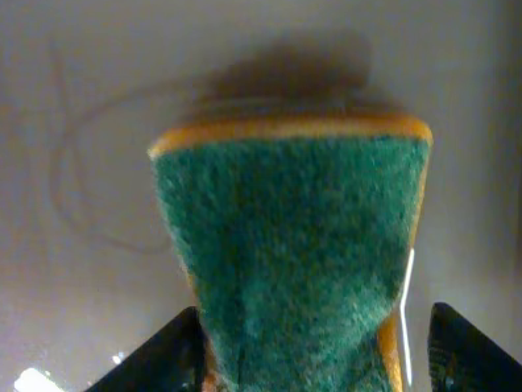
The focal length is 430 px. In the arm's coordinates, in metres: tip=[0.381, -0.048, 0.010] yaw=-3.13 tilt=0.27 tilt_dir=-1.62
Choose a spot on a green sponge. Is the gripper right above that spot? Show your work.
Green sponge: pixel (291, 242)
Going straight down, the gripper lands at: (316, 328)
Gap right in the image ≈ -0.005 m
Gap up in the image ≈ 0.024 m
Image right, in the arm's axes = (cos(yaw), sin(yaw)) = (cos(-3.13), sin(-3.13)) = (-1.000, -0.012)
Image up, in the arm's axes = (-sin(yaw), cos(yaw)) = (0.012, -1.000)
Move = gap right · image right + gap up · image up = -0.005 · (-1.000, -0.012) + 0.024 · (0.012, -1.000) = (0.005, -0.024) m
New position = tip + move = (0.381, -0.048) + (0.005, -0.024) = (0.386, -0.072) m
Length of the move = √(0.005² + (-0.024)²) = 0.025 m
Lined up (within 0.02 m)? 0.025 ≥ 0.02, so no
